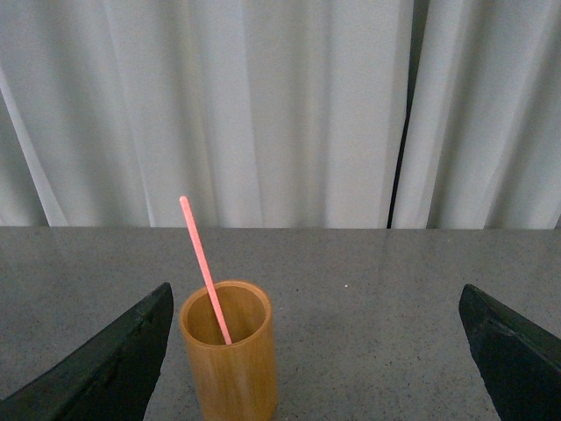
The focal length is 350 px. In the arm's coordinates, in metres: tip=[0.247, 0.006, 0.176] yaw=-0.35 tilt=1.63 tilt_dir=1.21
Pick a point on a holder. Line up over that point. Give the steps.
Holder: at (229, 368)
Where the gripper would land: below the picture
Offset right in the picture ≈ -0.052 m
Offset up in the picture ≈ 0.105 m
Picture right, in the arm's axes = (cos(yaw), sin(yaw)) = (cos(-0.35), sin(-0.35)) = (0.939, -0.343)
Picture up, in the arm's axes = (-sin(yaw), cos(yaw)) = (0.343, 0.939)
Move = offset right × picture right + offset up × picture up = -0.052 × (0.939, -0.343) + 0.105 × (0.343, 0.939) = (-0.013, 0.116) m
New position = tip + move = (0.247, 0.006) + (-0.013, 0.116) = (0.234, 0.122) m
Length of the move = √((-0.013)² + 0.116²) = 0.117 m
Lined up before moving (within 0.02 m)? 0.117 ≥ 0.02, so no
